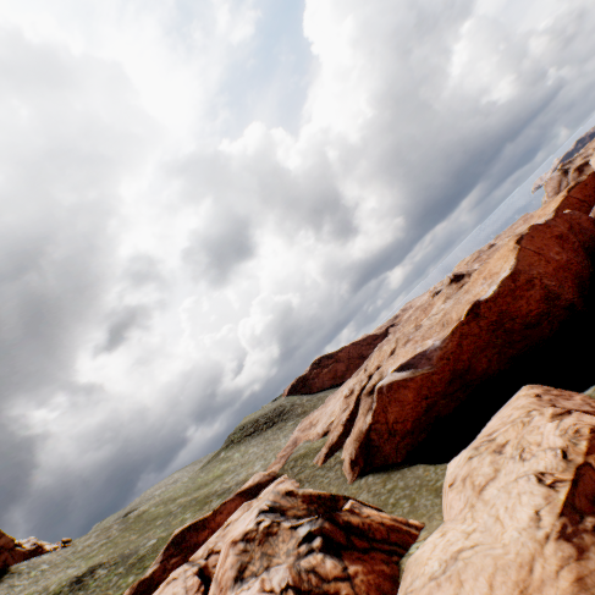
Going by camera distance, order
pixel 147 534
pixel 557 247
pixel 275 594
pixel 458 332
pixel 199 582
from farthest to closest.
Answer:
pixel 147 534
pixel 557 247
pixel 458 332
pixel 199 582
pixel 275 594

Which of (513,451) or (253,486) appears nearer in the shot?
(513,451)

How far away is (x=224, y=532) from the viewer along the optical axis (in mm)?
30008

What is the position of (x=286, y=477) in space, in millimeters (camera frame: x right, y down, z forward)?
(-1223, 18599, 40328)

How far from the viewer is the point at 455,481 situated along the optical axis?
64.1 feet

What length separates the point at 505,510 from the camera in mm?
15286

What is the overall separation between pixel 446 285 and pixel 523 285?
2276cm

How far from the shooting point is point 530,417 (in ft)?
65.7

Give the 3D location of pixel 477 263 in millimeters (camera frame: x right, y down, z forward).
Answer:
(31485, -5919, 70404)

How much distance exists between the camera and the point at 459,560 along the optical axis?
14.2 m

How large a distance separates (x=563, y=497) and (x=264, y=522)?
43.1 ft

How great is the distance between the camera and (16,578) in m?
49.7

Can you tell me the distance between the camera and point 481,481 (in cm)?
1796

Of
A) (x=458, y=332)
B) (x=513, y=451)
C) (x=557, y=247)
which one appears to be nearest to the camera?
(x=513, y=451)

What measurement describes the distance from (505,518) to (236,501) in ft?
93.5

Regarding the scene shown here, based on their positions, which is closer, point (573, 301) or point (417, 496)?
point (417, 496)

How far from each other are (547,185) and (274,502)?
8345 cm

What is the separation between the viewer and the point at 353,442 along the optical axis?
33.6m

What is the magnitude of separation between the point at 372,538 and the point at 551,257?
104ft

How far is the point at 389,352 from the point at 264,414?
3542cm

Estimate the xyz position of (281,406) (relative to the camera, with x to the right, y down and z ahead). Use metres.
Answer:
(-3.06, 20.02, 71.50)

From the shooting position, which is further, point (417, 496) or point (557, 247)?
point (557, 247)

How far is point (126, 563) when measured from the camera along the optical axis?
1577 inches
